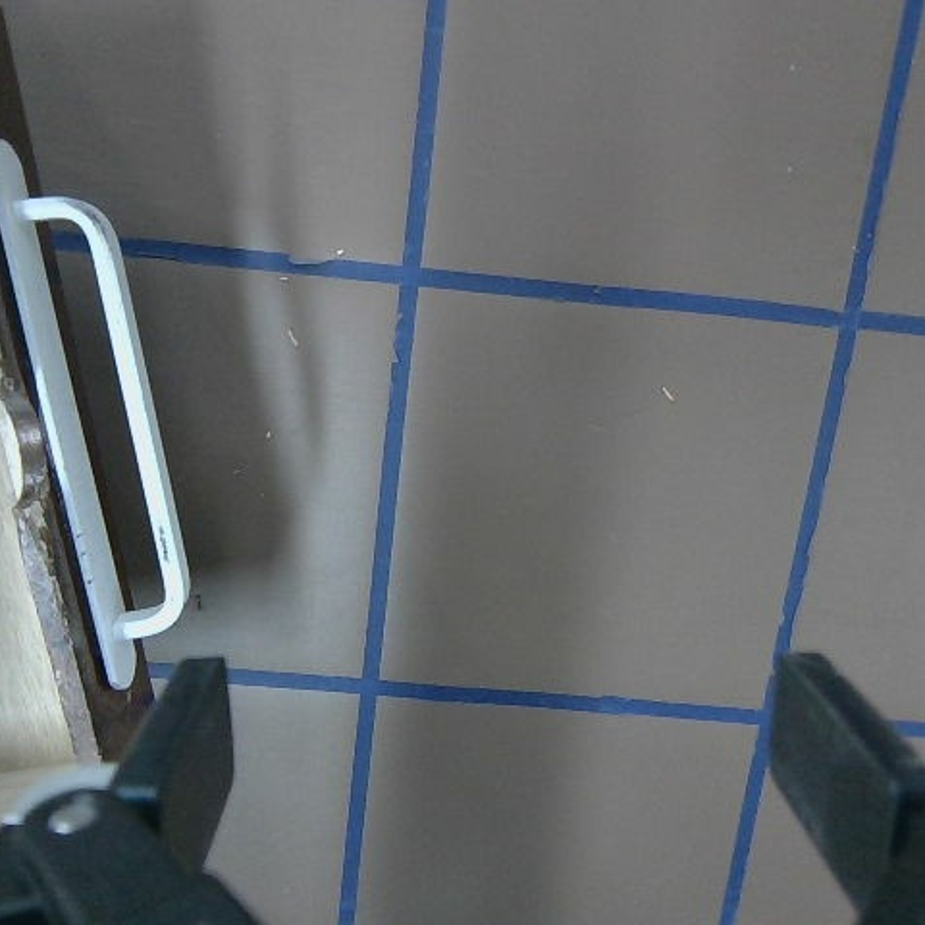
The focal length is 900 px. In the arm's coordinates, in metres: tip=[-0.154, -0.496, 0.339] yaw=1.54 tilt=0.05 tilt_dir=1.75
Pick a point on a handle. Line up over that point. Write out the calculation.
Handle: at (120, 625)
Going straight down, the gripper lands at: (440, 409)
Error right in the image ≈ -0.130 m
Error up in the image ≈ -0.060 m
Image right, in the arm's axes = (cos(yaw), sin(yaw)) = (cos(1.54), sin(1.54)) = (0.031, 1.000)
Image up, in the arm's axes = (-sin(yaw), cos(yaw)) = (-1.000, 0.031)
Move = error right * image right + error up * image up = -0.130 * (0.031, 1.000) + (-0.060) * (-1.000, 0.031) = (0.056, -0.132) m
Target = tip + move = (-0.154, -0.496) + (0.056, -0.132) = (-0.098, -0.628) m
Distance to move = sqrt(0.056^2 + (-0.132)^2) = 0.143 m
Lined up already (within 0.02 m)? 0.143 >= 0.02, so no
